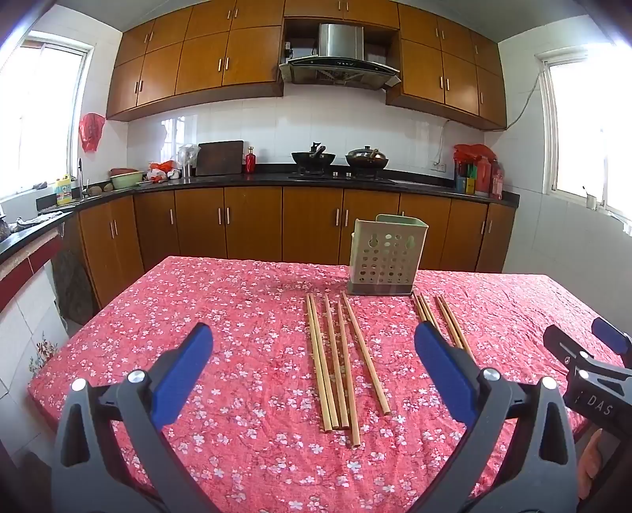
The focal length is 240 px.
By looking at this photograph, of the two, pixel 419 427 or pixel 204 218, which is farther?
pixel 204 218

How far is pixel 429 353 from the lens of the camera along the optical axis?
92mm

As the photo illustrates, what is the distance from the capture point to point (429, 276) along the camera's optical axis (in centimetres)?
54.3

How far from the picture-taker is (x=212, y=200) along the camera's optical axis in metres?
1.451

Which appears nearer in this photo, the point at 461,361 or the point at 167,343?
the point at 461,361

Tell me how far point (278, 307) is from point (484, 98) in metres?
2.339

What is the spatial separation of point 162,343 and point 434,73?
2223mm

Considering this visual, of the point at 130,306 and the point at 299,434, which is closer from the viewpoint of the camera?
the point at 299,434

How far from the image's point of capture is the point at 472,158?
67.03 inches

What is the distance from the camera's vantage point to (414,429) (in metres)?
0.188

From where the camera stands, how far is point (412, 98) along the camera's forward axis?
1.468 metres

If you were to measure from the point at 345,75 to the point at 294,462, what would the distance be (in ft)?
6.680

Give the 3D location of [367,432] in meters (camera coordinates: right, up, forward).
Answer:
(0.052, -0.173, 0.190)

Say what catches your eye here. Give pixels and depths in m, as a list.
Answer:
- perforated utensil holder (385, 257): 0.423 m
- table (198, 300): 0.395 m

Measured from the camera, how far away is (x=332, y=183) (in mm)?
1454

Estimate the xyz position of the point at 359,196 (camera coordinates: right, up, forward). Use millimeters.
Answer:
(281, 387, 1489)

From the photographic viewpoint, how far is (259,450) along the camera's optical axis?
0.547ft

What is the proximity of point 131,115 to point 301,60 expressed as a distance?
5.345ft
